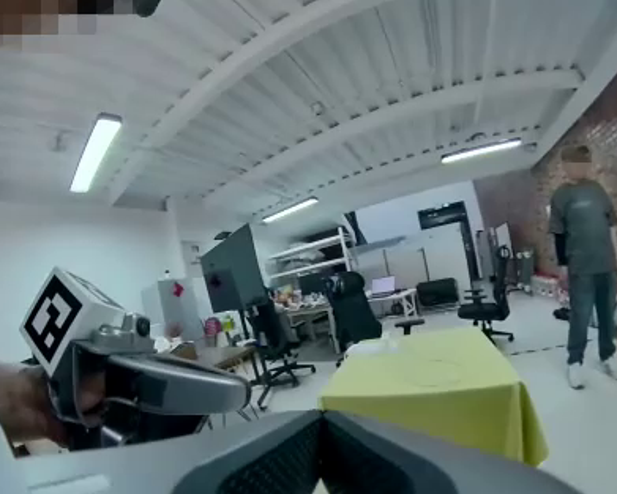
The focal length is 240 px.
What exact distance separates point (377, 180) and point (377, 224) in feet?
7.70

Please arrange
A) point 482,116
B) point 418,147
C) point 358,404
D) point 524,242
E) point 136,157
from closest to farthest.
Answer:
point 358,404 < point 136,157 < point 482,116 < point 418,147 < point 524,242

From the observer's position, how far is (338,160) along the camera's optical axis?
145.89 inches

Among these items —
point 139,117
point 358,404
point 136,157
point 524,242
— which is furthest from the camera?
point 524,242

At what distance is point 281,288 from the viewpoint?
473.2cm

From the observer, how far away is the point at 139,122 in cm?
198.3

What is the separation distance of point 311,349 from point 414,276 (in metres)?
2.90

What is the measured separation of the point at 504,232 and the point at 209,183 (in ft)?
20.83

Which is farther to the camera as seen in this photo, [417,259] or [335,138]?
[417,259]

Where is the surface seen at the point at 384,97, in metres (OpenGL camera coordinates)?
(0.788, 1.669, -2.396)

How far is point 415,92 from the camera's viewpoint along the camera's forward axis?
2.32 meters

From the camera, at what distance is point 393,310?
512.2 centimetres

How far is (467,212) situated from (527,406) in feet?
24.04

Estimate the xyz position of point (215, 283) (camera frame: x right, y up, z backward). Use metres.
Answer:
(-1.051, -0.385, -2.583)

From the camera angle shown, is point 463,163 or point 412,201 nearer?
point 463,163

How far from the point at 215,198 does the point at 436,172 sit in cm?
386.1

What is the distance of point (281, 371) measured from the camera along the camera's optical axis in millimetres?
2622

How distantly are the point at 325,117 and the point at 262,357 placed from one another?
2.77m

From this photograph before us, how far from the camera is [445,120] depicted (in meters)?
2.85

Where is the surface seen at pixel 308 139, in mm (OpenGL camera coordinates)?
(-12, 1381, -3016)

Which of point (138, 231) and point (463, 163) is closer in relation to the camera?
point (138, 231)

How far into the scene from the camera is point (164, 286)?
266.2 cm

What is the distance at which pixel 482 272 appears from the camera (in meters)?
6.45
